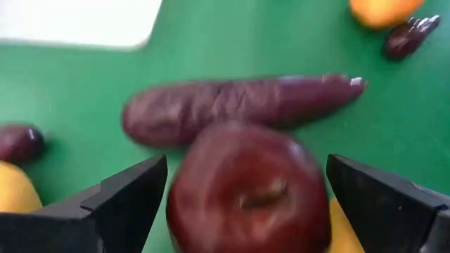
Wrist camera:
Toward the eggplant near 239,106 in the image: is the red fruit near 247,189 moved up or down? Up
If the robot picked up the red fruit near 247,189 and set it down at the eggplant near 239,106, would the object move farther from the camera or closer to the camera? Farther
